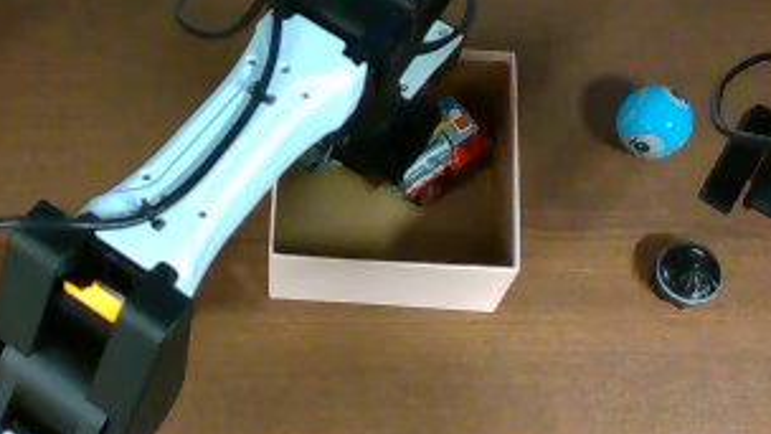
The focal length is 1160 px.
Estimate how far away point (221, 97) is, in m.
0.598
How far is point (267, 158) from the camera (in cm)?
58.6
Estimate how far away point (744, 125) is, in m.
0.704
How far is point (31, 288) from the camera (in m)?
0.547
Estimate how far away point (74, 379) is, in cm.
56.9
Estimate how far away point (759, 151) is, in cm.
70.2
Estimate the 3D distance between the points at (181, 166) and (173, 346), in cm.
9.1
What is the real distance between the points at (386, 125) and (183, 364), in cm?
27.4
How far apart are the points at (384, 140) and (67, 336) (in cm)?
31.2
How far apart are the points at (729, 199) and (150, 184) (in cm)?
36.4
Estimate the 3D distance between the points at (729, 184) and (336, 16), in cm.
26.9
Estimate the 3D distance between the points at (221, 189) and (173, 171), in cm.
2.5
